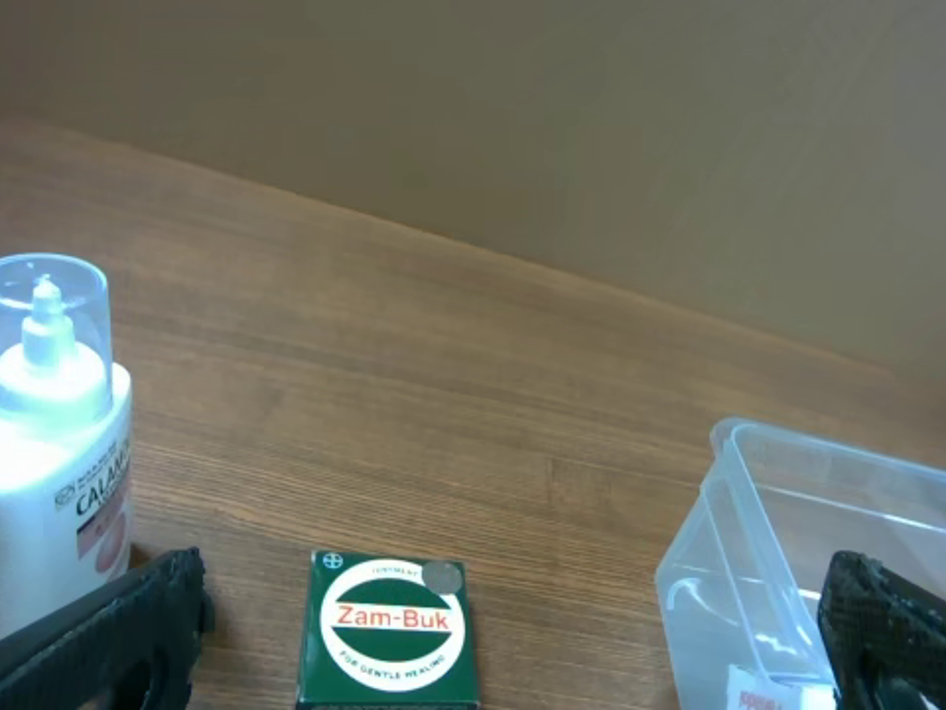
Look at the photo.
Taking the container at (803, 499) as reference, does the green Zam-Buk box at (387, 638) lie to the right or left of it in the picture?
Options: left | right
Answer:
left
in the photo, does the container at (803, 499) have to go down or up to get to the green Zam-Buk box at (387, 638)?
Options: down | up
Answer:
down
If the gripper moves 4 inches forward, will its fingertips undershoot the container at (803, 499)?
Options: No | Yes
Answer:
Yes
